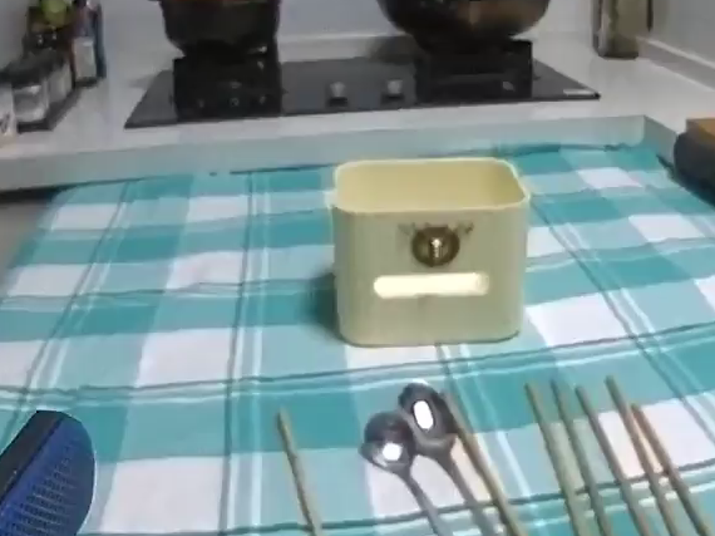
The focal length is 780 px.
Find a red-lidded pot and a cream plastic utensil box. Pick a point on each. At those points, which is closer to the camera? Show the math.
Red-lidded pot: pixel (218, 11), depth ≈ 119.5 cm
Cream plastic utensil box: pixel (428, 237), depth ≈ 60.9 cm
Depths: 60.9 < 119.5
Closer: cream plastic utensil box
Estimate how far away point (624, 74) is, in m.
1.408
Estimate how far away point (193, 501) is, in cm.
45.9
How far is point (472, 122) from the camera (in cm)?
109.8
